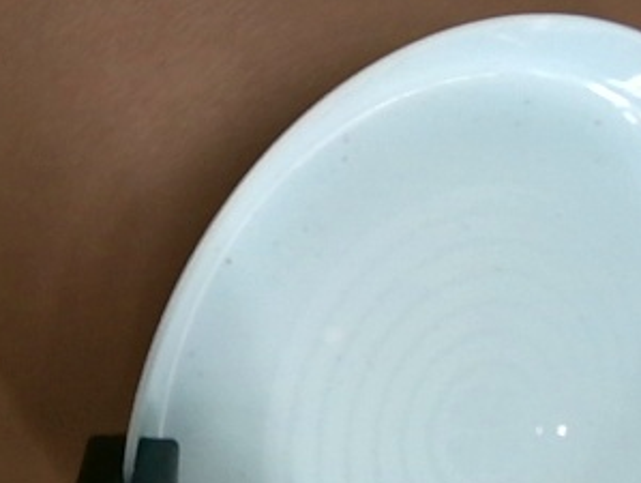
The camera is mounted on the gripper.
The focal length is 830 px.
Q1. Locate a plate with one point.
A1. <509, 381>

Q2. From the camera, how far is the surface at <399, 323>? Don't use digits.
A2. eighteen centimetres

